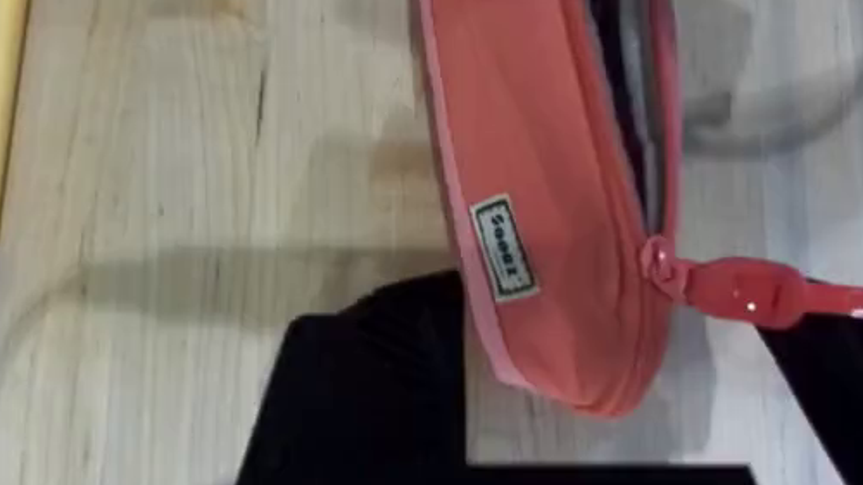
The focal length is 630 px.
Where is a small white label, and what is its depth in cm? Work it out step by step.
Location: (492, 213)
Opposite edges: (487, 201), (518, 298)
Apparent size = sqrt((518 - 487)^2 + (298 - 201)^2) = 102 px
True size ≈ 3.5 cm
Distance from the camera = focal length * true size / apparent size = 630 * 3.5 / 102 = 21.6 cm
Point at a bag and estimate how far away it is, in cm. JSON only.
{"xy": [549, 40], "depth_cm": 20.5}
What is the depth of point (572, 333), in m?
0.205
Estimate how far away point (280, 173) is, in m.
0.254
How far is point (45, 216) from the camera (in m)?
0.235
